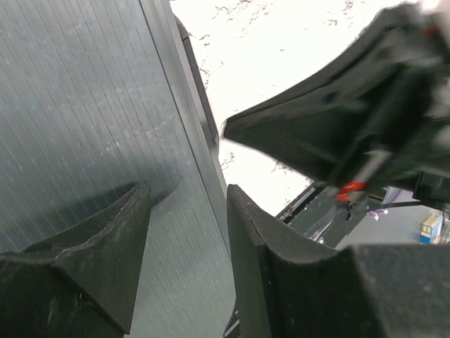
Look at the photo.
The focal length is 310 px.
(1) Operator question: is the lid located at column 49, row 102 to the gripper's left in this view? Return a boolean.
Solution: true
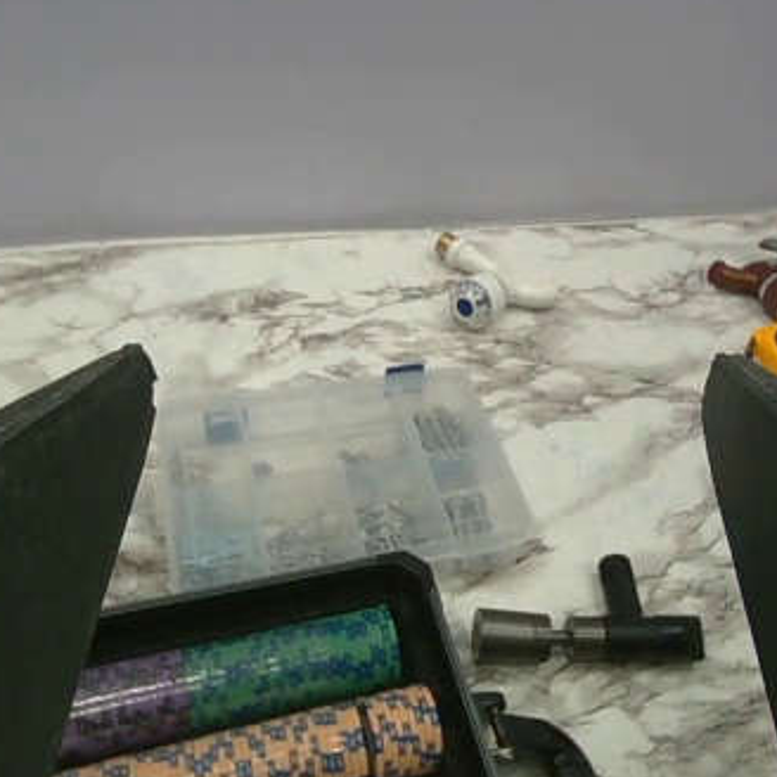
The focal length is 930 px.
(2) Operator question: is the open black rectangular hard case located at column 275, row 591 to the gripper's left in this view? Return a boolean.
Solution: true
